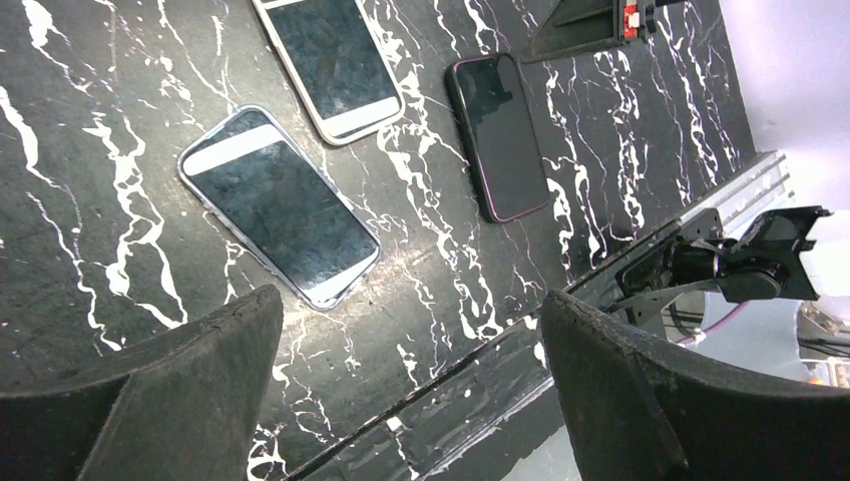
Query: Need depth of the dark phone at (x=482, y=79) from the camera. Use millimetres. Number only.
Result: 395
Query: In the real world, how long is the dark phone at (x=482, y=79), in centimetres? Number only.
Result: 15.2
